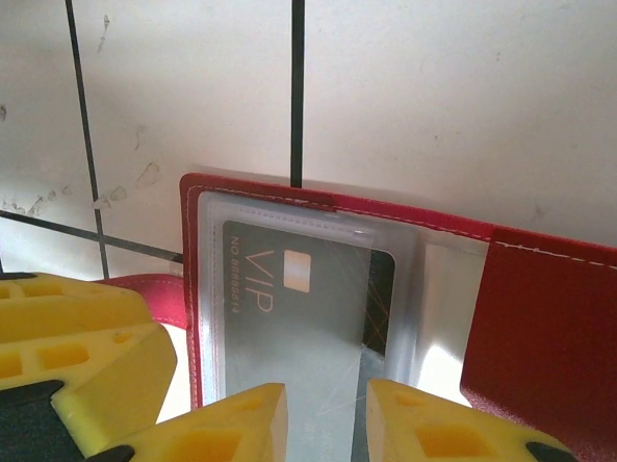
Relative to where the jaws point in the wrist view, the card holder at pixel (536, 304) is two centimetres up.
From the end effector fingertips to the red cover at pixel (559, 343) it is five centimetres.
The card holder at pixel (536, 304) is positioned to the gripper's right.
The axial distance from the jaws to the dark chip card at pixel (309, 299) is three centimetres.
